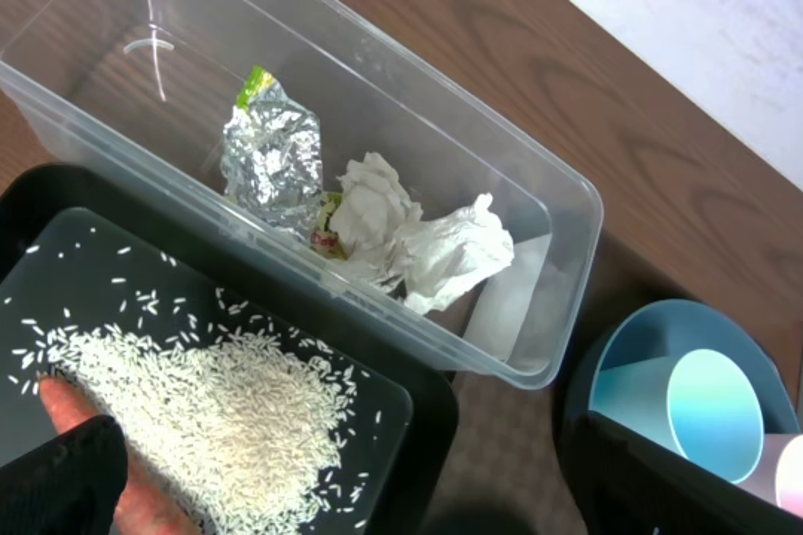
**Question:** Report the distance the light-blue cup seen at (683, 399) lies ahead of the fingertips along the gripper's heading.
**Answer:** Along the gripper's pointing direction, the light-blue cup seen at (683, 399) lies ahead of the fingertips by 6.9 inches.

**Question:** What lateral offset do the fingertips have to make up to be aligned with the foil wrapper seen at (272, 131)?
**Answer:** The side offset from the fingertips to the foil wrapper seen at (272, 131) works out to 1.6 inches to the left.

**Question:** Distance from the end of the fingers to the black tray seen at (61, 208), please.
**Answer:** The separation between the fingertips and the black tray seen at (61, 208) measures 9.6 inches.

**Question:** Determine whether the light-blue cup seen at (683, 399) is positioned to the right of the gripper in the frame. Return a boolean.
**Answer:** True

**Question:** Project the fingertip-to-foil wrapper seen at (272, 131) vector onto the approach axis: how long is it?
**Answer:** The along-axis distance from the fingertips to the foil wrapper seen at (272, 131) works out to 8.7 inches.

**Question:** Going by the picture from the wrist, should the gripper shift up or shift down to point at the foil wrapper seen at (272, 131)?
**Answer:** The gripper, to aim squarely at the foil wrapper seen at (272, 131), must move in the image up.

